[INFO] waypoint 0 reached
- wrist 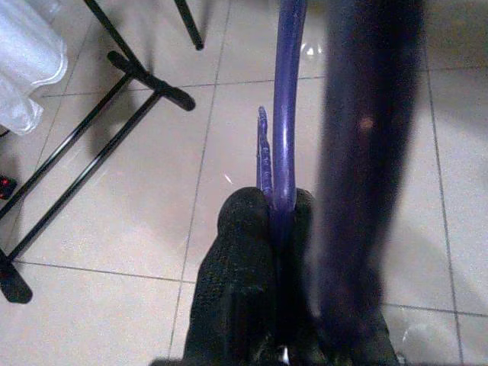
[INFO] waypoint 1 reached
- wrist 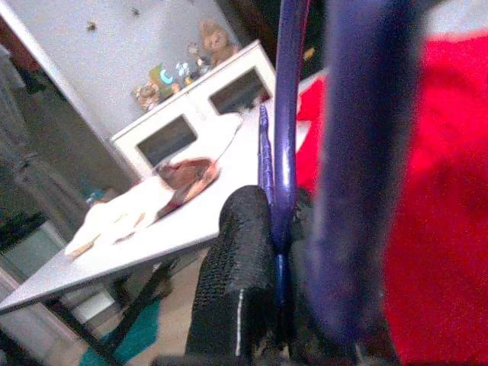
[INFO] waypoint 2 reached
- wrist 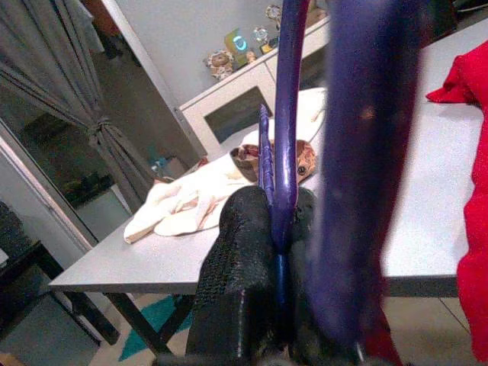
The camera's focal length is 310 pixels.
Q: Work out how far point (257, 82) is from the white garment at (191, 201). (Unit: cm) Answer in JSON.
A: {"result_cm": 84.9}
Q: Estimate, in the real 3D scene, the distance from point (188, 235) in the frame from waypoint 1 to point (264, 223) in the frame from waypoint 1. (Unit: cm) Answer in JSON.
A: {"result_cm": 31.9}
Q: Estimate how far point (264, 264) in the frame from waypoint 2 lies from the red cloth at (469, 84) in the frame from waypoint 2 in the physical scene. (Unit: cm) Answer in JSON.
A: {"result_cm": 36.3}
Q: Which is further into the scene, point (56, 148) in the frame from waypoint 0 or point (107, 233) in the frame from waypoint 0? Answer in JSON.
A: {"result": "point (56, 148) in the frame from waypoint 0"}
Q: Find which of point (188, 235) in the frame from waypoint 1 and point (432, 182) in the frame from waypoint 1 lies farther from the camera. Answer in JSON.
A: {"result": "point (188, 235) in the frame from waypoint 1"}
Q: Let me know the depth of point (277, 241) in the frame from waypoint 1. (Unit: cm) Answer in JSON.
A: {"result_cm": 7.1}
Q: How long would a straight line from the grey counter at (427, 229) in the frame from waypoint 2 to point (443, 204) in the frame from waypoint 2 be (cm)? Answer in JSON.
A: {"result_cm": 2.8}
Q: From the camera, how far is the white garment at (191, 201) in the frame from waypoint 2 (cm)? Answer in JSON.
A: {"result_cm": 49.1}
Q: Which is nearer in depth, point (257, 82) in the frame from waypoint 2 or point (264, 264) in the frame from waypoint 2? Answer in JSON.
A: {"result": "point (264, 264) in the frame from waypoint 2"}
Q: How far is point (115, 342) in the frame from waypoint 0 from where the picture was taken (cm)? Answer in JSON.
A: {"result_cm": 73.1}
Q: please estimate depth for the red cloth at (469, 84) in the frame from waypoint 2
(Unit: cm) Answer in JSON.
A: {"result_cm": 31.6}
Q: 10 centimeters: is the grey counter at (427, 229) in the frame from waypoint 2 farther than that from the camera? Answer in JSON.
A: {"result": true}
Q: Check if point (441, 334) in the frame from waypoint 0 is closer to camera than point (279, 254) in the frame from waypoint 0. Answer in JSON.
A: {"result": false}
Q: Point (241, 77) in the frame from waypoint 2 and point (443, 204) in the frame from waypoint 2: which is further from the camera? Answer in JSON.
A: {"result": "point (241, 77) in the frame from waypoint 2"}
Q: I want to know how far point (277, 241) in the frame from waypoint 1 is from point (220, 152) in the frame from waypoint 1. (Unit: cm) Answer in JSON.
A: {"result_cm": 64.0}
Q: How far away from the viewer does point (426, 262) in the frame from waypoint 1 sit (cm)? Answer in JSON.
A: {"result_cm": 28.1}
